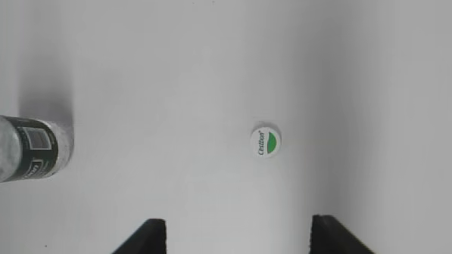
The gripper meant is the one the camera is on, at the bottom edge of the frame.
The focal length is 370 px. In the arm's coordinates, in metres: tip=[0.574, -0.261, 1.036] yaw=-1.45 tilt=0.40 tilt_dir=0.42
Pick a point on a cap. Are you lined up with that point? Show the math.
Cap: at (266, 140)
Going straight down, the gripper lands at: (264, 181)
Error right in the image ≈ 0.003 m
Error up in the image ≈ 0.042 m
Image right, in the arm's axes = (cos(yaw), sin(yaw)) = (cos(-1.45), sin(-1.45)) = (0.121, -0.993)
Image up, in the arm's axes = (-sin(yaw), cos(yaw)) = (0.993, 0.121)
Move = error right · image right + error up · image up = 0.003 · (0.121, -0.993) + 0.042 · (0.993, 0.121) = (0.042, 0.002) m
New position = tip + move = (0.574, -0.261) + (0.042, 0.002) = (0.616, -0.259) m
Distance to move = √(0.042² + 0.002²) = 0.042 m
Lined up (within 0.02 m)? 0.042 ≥ 0.02, so no
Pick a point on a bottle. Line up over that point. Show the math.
Bottle: at (32, 149)
Going straight down, the gripper lands at: (264, 181)
Error right in the image ≈ -0.201 m
Error up in the image ≈ 0.032 m
Image right, in the arm's axes = (cos(yaw), sin(yaw)) = (cos(-1.45), sin(-1.45)) = (0.121, -0.993)
Image up, in the arm's axes = (-sin(yaw), cos(yaw)) = (0.993, 0.121)
Move = error right · image right + error up · image up = -0.201 · (0.121, -0.993) + 0.032 · (0.993, 0.121) = (0.007, 0.203) m
New position = tip + move = (0.574, -0.261) + (0.007, 0.203) = (0.581, -0.058) m
Distance to move = √(0.007² + 0.203²) = 0.203 m
Lined up before moving (within 0.02 m)? 0.203 ≥ 0.02, so no
